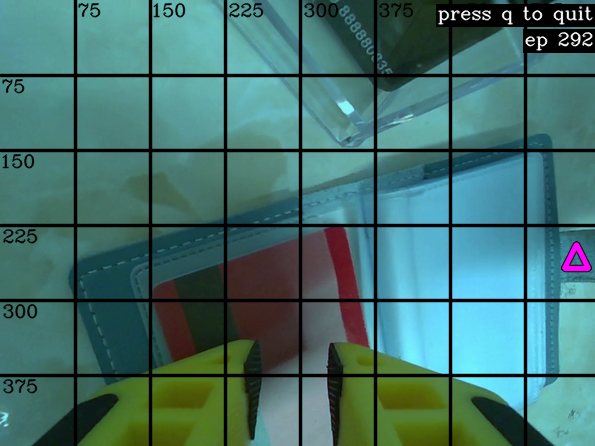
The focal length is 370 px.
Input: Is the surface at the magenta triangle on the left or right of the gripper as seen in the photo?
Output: right
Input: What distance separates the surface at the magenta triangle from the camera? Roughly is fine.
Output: About 14 centimeters from the camera.
